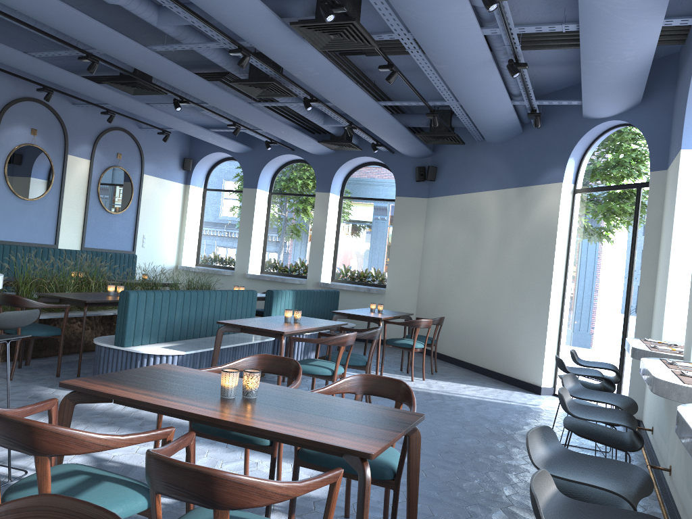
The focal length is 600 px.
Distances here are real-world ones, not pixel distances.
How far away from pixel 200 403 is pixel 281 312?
545 centimetres

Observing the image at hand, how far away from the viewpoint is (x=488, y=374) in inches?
334

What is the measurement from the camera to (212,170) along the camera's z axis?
507 inches

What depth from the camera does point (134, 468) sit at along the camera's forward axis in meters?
3.68

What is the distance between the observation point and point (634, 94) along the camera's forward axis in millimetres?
6159

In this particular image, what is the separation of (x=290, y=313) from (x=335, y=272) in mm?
5798

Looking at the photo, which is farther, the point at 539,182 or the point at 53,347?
the point at 539,182

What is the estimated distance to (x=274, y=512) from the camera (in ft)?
10.7

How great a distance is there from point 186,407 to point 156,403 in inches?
4.7

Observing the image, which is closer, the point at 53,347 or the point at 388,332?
the point at 53,347

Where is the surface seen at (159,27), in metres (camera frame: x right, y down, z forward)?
(-1.89, -2.36, 6.08)

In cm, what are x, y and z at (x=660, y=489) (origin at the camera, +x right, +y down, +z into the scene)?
(225, 165, 429)

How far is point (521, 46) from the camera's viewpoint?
6.24 meters

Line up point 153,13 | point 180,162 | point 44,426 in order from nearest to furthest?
point 44,426, point 153,13, point 180,162

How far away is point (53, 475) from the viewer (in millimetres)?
2247

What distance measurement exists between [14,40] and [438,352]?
7618 mm

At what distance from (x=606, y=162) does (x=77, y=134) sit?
8.04m

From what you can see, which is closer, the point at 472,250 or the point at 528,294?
the point at 528,294

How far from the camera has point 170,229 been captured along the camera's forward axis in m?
12.2

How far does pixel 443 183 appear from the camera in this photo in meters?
10.1

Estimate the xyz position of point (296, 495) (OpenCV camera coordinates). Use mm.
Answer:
(-147, 699, 1779)

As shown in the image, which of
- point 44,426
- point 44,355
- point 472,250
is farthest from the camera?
point 472,250

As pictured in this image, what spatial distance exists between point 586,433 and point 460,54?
3.70 metres
